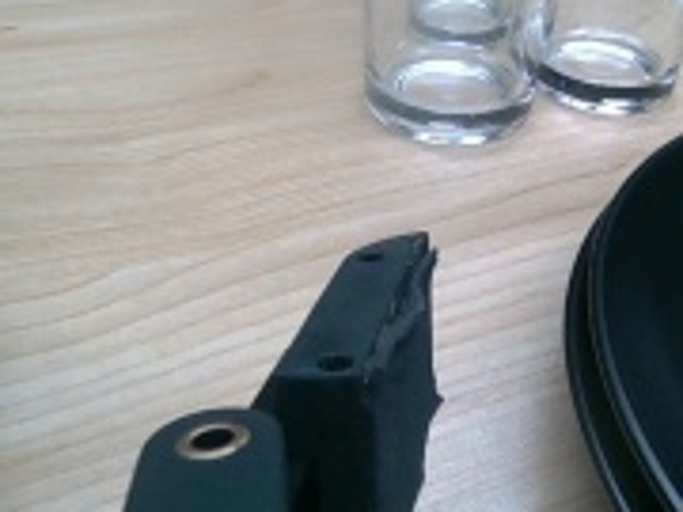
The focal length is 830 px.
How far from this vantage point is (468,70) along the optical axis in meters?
0.249

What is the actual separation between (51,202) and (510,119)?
0.446ft

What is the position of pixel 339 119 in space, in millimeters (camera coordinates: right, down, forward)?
(0, -45, 279)

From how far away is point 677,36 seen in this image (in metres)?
0.268

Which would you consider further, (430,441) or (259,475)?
(430,441)

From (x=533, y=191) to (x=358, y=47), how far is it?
0.361ft

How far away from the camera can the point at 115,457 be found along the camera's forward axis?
17.4cm

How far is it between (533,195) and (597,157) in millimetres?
34

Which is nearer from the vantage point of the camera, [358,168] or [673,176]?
[673,176]

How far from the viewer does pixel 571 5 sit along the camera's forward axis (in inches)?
10.37

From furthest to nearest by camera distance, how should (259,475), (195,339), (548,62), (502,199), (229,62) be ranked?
(229,62), (548,62), (502,199), (195,339), (259,475)

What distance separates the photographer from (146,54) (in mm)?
314

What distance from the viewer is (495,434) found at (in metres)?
0.174

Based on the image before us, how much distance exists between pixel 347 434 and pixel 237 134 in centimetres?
20.6

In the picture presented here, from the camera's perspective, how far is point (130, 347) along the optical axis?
0.198 metres

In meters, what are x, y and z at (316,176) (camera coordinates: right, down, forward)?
(-0.006, -0.024, 0.253)

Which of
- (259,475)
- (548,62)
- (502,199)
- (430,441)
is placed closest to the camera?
(259,475)

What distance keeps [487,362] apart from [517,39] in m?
0.109

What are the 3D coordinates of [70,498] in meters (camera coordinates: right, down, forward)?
(-0.049, 0.045, 0.167)

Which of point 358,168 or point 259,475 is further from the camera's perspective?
point 358,168

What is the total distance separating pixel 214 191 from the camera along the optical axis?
0.246m

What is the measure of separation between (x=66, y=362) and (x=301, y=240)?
0.064m

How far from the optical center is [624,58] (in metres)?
0.269
